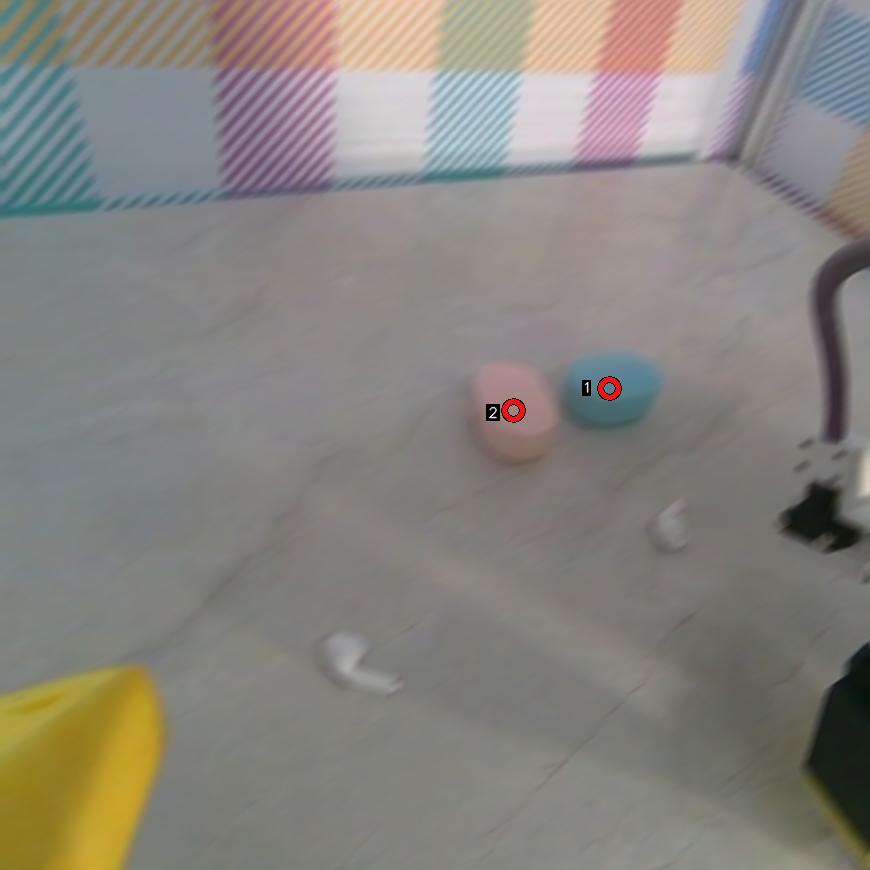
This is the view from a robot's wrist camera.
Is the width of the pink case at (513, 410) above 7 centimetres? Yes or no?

No.

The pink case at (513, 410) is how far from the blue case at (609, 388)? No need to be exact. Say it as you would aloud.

Six centimetres.

